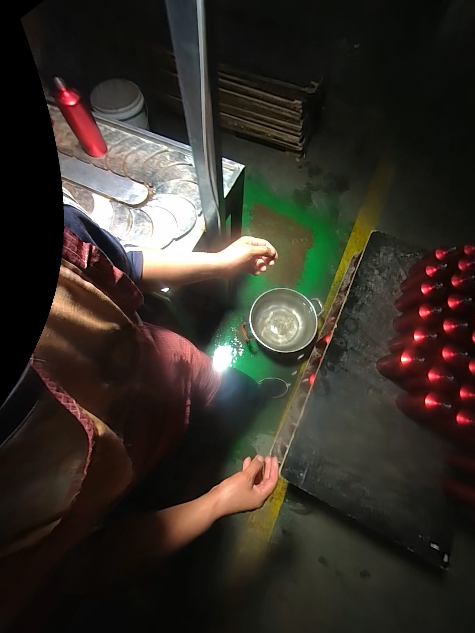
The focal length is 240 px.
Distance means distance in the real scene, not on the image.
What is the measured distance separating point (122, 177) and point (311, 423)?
111.5 centimetres

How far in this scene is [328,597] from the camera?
1.016 metres

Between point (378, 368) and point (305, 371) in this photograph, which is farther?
point (305, 371)

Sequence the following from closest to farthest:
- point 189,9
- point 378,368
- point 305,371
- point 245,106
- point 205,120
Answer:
point 189,9
point 205,120
point 378,368
point 305,371
point 245,106

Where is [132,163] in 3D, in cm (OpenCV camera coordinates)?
(-36.9, -53.8, 85.8)

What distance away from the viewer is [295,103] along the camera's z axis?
1389mm

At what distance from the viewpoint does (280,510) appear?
3.643 ft

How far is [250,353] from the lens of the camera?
53.11 inches

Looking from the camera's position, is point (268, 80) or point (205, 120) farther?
point (268, 80)

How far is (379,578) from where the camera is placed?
3.398 feet

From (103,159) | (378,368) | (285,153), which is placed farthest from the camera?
(285,153)

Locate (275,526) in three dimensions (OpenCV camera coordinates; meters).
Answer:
(0.168, 0.930, 1.081)

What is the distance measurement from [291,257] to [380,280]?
561mm

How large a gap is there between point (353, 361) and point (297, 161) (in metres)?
1.448

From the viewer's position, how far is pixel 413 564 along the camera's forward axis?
1.044m

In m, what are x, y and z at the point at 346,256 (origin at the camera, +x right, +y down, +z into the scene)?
(0.687, -0.378, 1.538)

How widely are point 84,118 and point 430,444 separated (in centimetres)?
168.4

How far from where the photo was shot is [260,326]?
1.290 m

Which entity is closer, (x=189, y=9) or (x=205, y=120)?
(x=189, y=9)

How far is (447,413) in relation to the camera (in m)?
0.867

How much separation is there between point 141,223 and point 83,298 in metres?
0.661

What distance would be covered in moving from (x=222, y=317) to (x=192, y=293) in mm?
217

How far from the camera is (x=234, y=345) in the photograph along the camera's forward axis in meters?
1.361
